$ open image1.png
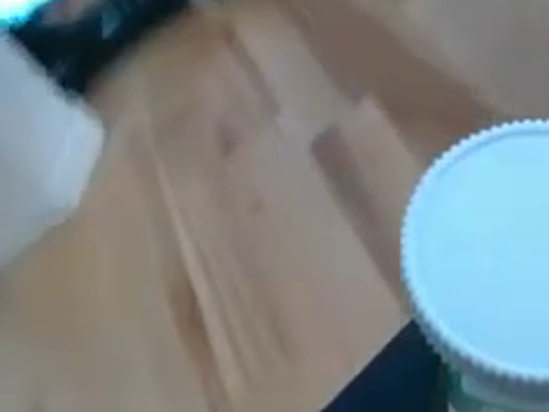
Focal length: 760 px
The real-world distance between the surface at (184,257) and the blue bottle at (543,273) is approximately 368mm.
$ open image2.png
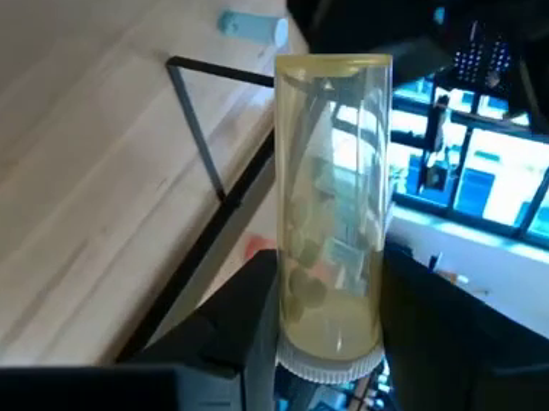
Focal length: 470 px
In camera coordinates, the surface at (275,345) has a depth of 94mm.
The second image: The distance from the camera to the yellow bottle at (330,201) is 99mm.
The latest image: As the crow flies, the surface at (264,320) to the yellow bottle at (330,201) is 32mm.
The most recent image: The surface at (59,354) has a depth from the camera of 390mm.
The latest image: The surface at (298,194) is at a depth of 101mm.
